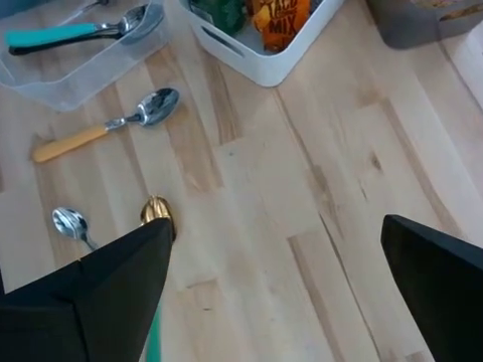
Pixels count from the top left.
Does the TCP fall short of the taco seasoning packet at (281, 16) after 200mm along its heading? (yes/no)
yes
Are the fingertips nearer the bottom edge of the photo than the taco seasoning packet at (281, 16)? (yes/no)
yes
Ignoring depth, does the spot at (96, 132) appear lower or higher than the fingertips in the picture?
higher
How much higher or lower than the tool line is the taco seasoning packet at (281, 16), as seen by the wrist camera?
up: 95mm
